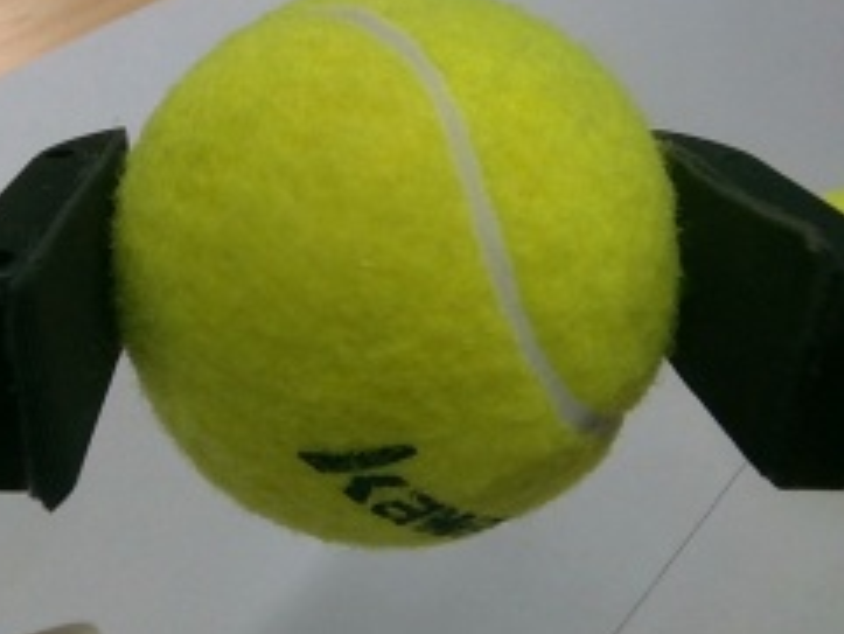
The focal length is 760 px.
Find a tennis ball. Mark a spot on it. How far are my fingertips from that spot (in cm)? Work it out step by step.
Where the fingertips would meet: pixel (369, 216), depth ≈ 10.8 cm
Tennis ball: pixel (393, 218), depth ≈ 5.9 cm
Forward = object depth − fingertip depth = 5.9 − 10.8 = -4.9 cm
Right of the fingertips ≈ 0.0 cm
Down from the fingertips ≈ 0.2 cm
Straight-line distance = √(forward² + right² + down²) = √((-4.9)² + 0.0² + 0.2²) = 4.9 cm
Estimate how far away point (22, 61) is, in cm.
35.8
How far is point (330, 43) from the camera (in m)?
0.065
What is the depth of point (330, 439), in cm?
6.3
